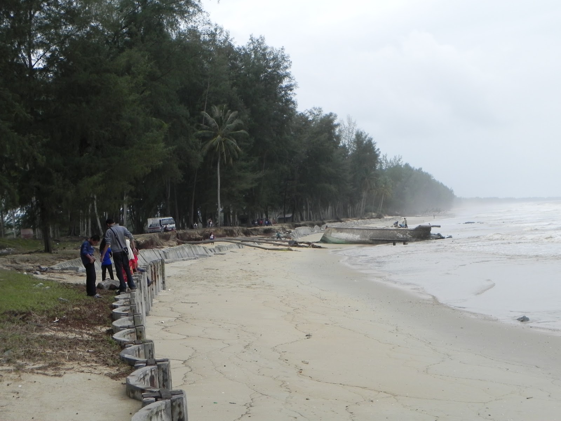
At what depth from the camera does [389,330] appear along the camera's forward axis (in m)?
10.4

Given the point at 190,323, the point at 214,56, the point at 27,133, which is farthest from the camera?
the point at 214,56

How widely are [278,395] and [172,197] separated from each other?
50335mm

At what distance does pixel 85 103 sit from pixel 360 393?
21.6 metres

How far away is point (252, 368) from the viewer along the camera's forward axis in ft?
23.5

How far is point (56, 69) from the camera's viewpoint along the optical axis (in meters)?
24.6

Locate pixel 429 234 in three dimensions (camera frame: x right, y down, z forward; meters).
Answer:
(11.57, 1.89, 43.31)

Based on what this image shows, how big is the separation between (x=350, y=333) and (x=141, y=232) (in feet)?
173

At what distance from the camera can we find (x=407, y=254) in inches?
1216

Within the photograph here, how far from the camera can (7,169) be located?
22438mm

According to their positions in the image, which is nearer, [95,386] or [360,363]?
[95,386]

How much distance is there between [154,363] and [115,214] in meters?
29.4

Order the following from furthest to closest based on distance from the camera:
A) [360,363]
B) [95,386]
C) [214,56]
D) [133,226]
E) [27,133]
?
[133,226], [214,56], [27,133], [360,363], [95,386]

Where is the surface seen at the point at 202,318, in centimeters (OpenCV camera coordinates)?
(-150, 207, 1069)

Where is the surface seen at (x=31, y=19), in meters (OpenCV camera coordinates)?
(-10.52, -8.06, 23.58)

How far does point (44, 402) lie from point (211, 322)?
5511 millimetres

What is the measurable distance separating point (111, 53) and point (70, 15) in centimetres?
490

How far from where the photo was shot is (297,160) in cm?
7556

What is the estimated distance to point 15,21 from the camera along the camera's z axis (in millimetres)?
22750

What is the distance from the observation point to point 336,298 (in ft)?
48.8

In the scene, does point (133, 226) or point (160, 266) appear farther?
point (133, 226)

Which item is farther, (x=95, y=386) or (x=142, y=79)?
(x=142, y=79)

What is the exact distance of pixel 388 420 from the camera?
5512 mm
